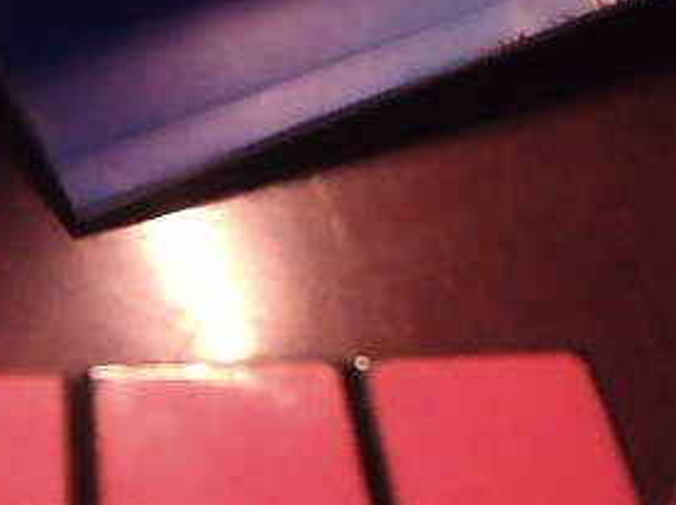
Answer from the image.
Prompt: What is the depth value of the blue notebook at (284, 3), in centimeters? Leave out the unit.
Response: 19

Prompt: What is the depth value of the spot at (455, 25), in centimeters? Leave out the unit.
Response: 19

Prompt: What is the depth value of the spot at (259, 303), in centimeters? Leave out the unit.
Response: 16

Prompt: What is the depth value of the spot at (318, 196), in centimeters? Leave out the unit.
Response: 17

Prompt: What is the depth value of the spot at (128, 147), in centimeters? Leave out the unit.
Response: 17

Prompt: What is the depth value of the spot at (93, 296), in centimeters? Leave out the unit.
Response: 15

